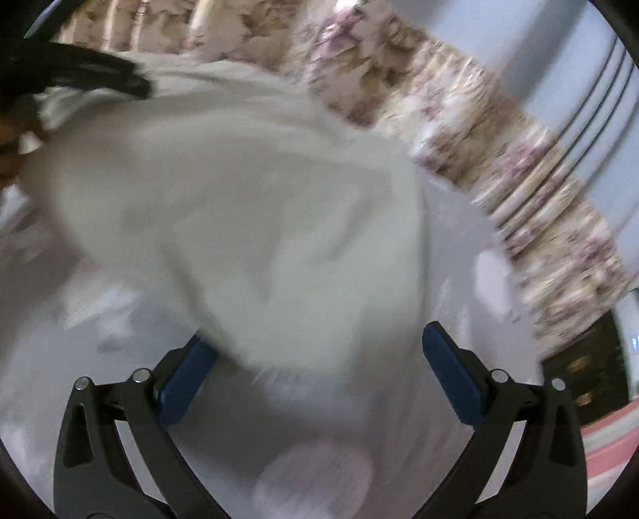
Depth to the curtain at (519, 180), please. Round it. Answer: roughly 37 cm
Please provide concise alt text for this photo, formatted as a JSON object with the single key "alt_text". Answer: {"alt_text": "A blurred, pale cloth held above a light grey surface, with black gripper jaws in the foreground and patterned drapery behind."}
How far do you reckon point (256, 436) is from point (371, 82)? Round it. Answer: roughly 54 cm
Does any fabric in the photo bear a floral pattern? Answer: Yes, it does.
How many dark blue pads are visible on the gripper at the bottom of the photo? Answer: There are two dark blue pads visible on the gripper.
From the viewpoint of this shot, is point (371, 82) under 80 cm away? Answer: yep
Measure how far the curtain at (519, 180) and point (437, 90) are from each other. Round it. Answer: roughly 25 cm
